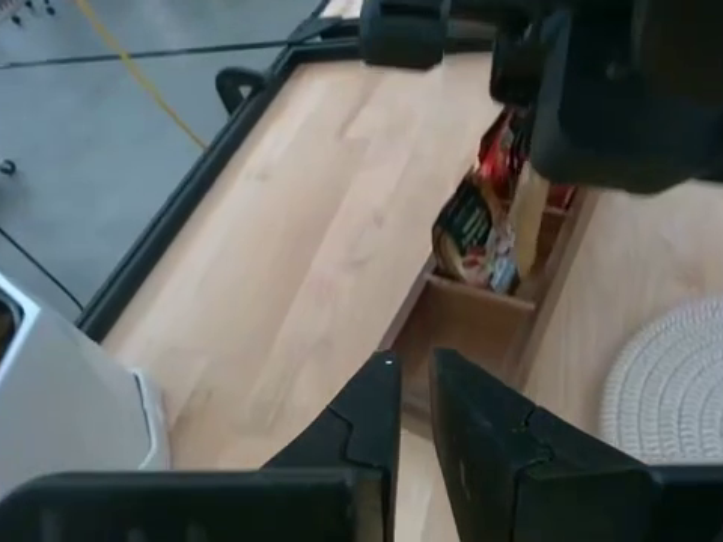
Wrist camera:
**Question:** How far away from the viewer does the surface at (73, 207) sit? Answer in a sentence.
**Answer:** Measured from the camera, the surface at (73, 207) is 2.288 m away.

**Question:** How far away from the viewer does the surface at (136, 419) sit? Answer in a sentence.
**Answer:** Measured from the camera, the surface at (136, 419) is 0.308 m away.

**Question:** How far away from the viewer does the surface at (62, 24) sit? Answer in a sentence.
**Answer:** Measured from the camera, the surface at (62, 24) is 4.121 m away.

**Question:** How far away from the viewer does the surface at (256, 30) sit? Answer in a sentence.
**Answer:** Measured from the camera, the surface at (256, 30) is 3.046 m away.

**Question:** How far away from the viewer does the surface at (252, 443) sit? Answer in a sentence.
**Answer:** Measured from the camera, the surface at (252, 443) is 0.320 m away.

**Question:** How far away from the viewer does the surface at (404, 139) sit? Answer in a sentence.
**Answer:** Measured from the camera, the surface at (404, 139) is 0.485 m away.

